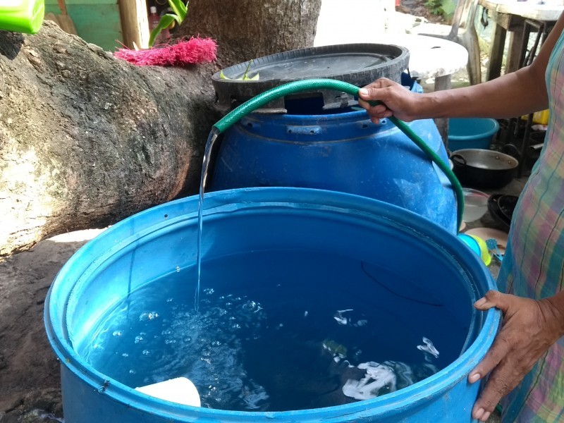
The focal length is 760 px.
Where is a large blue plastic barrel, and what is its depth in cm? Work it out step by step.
Location: (338, 159)
Edge pixels: (221, 142), (445, 176)
Span in pixels = √((445 - 221)² + (176 - 142)²) = 227 px
Real span ≈ 52.2 cm
Depth = focal length · real span / span in pixels = 760 · 52.2 / 227 = 174.8 cm
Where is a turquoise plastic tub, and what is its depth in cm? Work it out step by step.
Location: (471, 132)
Edge pixels: (448, 136), (498, 129)
Span in pixels = √((498 - 448)² + (136 - 129)²) = 50 px
Real span ≈ 23.7 cm
Depth = focal length · real span / span in pixels = 760 · 23.7 / 50 = 360.2 cm
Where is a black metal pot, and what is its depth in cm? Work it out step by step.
Location: (483, 168)
Edge pixels: (453, 164), (516, 172)
Span in pixels = √((516 - 453)² + (172 - 164)²) = 64 px
Real span ≈ 26.0 cm
Depth = focal length · real span / span in pixels = 760 · 26.0 / 64 = 308.8 cm
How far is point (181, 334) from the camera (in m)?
1.631
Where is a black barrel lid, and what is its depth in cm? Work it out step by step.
Location: (310, 68)
Edge pixels: (214, 87), (407, 58)
Span in pixels = √((407 - 214)² + (87 - 58)²) = 195 px
Real span ≈ 48.9 cm
Depth = focal length · real span / span in pixels = 760 · 48.9 / 195 = 190.6 cm
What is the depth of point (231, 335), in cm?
163.9
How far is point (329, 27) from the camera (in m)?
3.817
